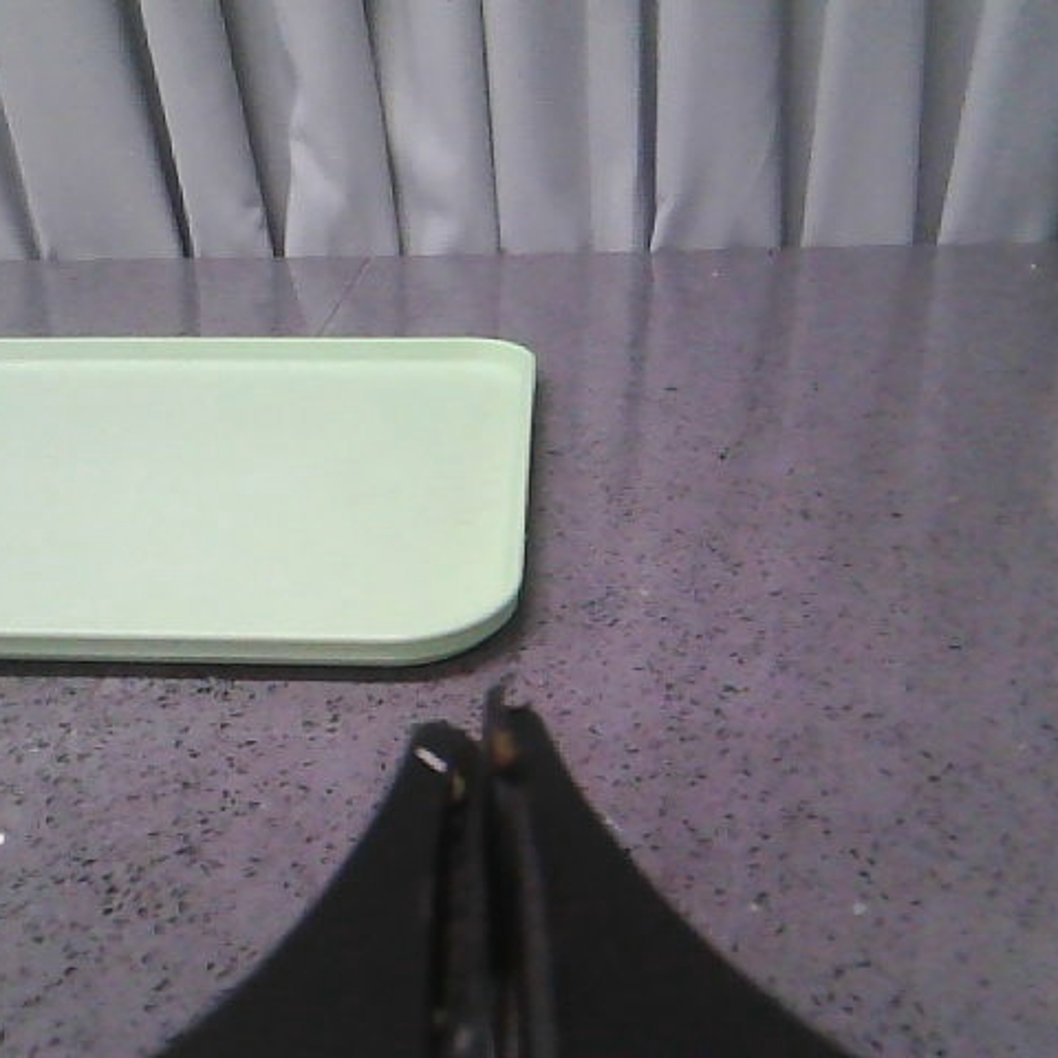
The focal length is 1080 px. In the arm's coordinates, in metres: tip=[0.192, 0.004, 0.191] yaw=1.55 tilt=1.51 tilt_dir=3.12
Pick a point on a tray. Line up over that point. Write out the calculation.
Tray: pixel (296, 501)
Where the gripper would land: below the picture
Error right in the picture ≈ -0.067 m
Error up in the picture ≈ 0.256 m
Picture right, in the arm's axes = (cos(yaw), sin(yaw)) = (cos(1.55), sin(1.55)) = (0.021, 1.000)
Picture up, in the arm's axes = (-sin(yaw), cos(yaw)) = (-1.000, 0.021)
Move = error right * picture right + error up * picture up = -0.067 * (0.021, 1.000) + 0.256 * (-1.000, 0.021) = (-0.257, -0.062) m
New position = tip + move = (0.192, 0.004) + (-0.257, -0.062) = (-0.065, -0.058) m
Distance to move = sqrt((-0.257)^2 + (-0.062)^2) = 0.264 m
Lined up before the move (within 0.02 m)? 0.264 >= 0.02, so no
